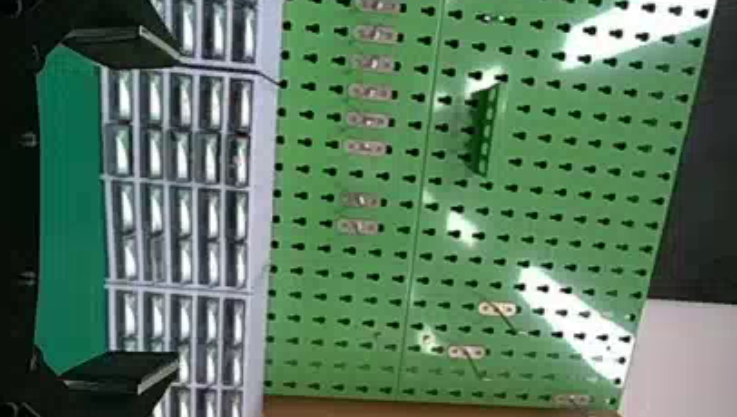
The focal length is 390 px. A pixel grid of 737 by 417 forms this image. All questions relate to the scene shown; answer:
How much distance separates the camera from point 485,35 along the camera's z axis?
70.0cm

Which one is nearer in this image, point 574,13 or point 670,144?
point 574,13

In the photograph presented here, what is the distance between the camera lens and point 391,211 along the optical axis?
75.2cm

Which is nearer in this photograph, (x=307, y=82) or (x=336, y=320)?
(x=307, y=82)

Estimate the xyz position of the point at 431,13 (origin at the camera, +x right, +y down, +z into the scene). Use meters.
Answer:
(0.112, -0.350, 0.701)

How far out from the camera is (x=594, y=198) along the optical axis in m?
0.76

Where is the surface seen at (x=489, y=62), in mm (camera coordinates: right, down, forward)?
(218, -265, 709)

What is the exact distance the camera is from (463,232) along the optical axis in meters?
0.77

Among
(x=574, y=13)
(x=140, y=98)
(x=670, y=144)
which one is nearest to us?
(x=140, y=98)

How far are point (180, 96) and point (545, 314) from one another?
0.78 meters

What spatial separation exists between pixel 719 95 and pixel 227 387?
1102 millimetres

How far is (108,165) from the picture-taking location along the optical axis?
22.09 inches

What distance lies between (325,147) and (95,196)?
0.37 m

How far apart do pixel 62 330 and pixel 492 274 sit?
2.323ft

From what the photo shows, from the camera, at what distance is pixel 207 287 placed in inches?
24.00

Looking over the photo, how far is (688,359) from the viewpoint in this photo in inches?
36.84

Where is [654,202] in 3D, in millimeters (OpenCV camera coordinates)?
(570, -13, 774)

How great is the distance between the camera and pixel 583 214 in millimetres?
766

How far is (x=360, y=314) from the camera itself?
789 millimetres

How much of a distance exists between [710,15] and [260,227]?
0.89 metres

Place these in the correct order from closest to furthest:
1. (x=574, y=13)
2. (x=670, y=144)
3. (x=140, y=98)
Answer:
(x=140, y=98)
(x=574, y=13)
(x=670, y=144)

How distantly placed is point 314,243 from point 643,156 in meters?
0.66

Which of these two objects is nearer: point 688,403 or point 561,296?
point 561,296
